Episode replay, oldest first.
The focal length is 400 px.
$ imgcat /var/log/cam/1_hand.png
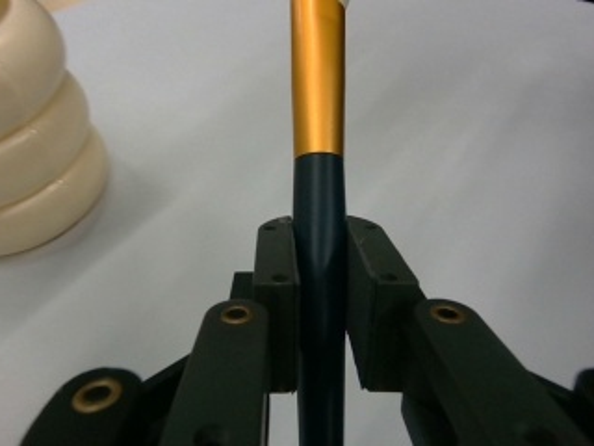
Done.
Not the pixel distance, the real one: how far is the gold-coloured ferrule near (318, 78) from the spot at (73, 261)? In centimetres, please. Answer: 16
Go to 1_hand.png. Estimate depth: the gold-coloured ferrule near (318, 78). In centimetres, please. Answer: 10
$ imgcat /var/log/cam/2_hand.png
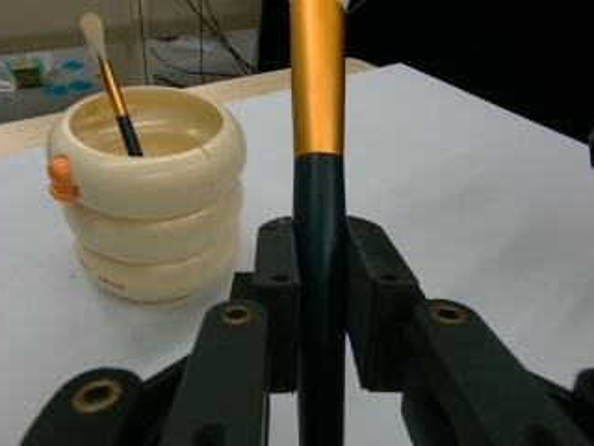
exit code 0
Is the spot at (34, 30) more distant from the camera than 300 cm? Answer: nope
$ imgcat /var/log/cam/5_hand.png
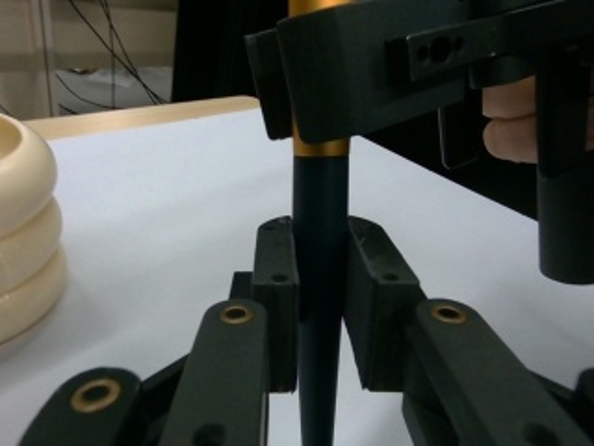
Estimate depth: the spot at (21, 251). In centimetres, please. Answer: 19
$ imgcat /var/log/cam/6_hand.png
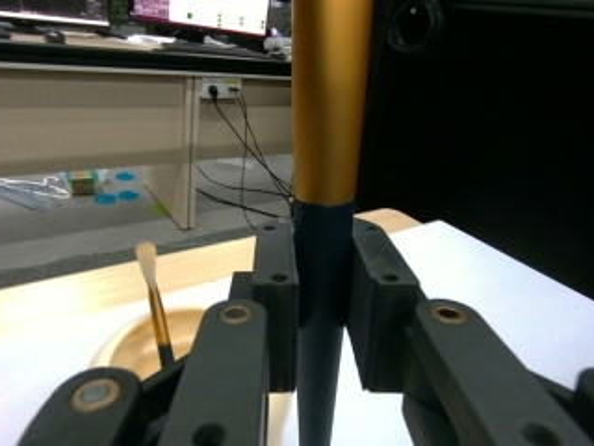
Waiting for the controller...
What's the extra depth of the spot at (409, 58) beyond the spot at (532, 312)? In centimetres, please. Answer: 82
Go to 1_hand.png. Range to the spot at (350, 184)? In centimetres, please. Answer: 25
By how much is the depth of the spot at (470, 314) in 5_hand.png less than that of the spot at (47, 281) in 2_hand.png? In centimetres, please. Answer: 17
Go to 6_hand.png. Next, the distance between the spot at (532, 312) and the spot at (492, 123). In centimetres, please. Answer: 78
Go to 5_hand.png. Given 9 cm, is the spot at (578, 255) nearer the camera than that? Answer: nope
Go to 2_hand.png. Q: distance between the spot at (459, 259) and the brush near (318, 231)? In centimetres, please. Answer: 26
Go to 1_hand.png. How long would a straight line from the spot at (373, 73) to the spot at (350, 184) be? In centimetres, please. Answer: 13
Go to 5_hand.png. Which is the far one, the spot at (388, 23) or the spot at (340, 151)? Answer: spot at (340, 151)
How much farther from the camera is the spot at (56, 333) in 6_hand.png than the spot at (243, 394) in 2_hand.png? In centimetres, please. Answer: 28
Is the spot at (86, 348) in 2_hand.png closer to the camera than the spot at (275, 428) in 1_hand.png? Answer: nope
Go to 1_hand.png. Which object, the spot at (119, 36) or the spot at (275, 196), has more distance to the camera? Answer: spot at (119, 36)
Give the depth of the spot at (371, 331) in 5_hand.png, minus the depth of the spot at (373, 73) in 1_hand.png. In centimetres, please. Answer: -25
